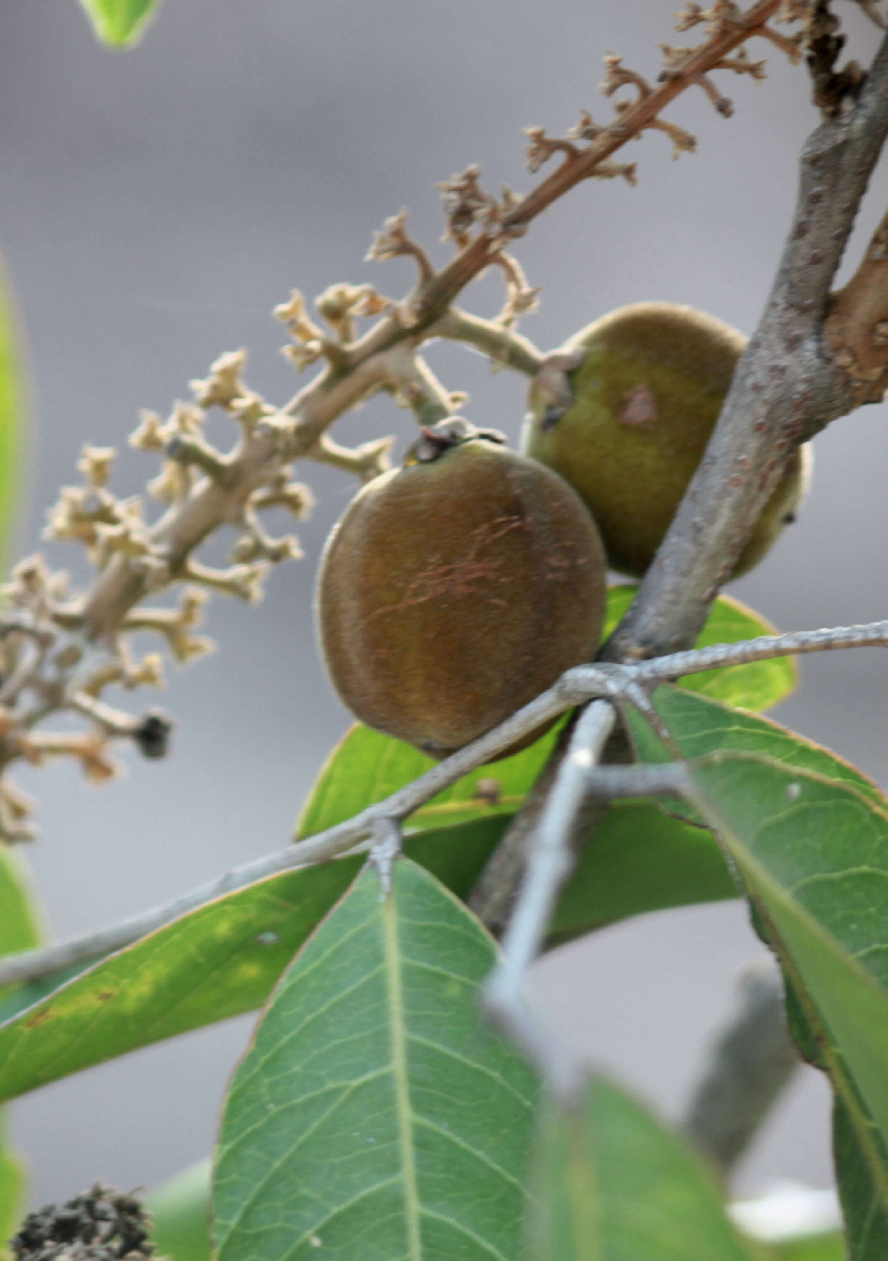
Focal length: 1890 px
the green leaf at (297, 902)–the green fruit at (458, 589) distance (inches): 2
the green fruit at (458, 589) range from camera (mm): 212
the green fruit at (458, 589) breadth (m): 0.03
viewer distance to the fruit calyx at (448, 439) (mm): 220
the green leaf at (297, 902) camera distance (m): 0.23
